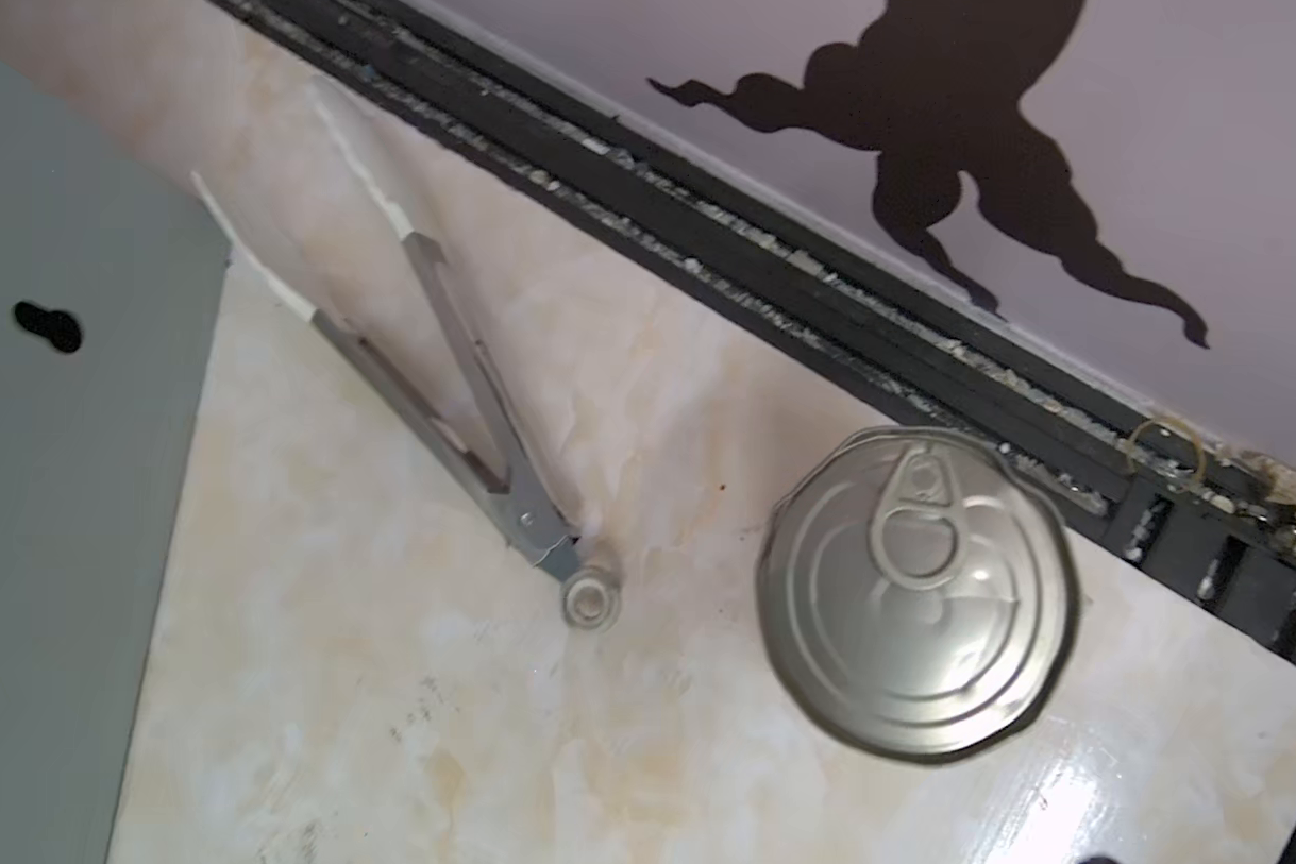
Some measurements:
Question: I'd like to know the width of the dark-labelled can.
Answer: 73 millimetres

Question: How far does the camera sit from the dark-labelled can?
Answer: 167 millimetres

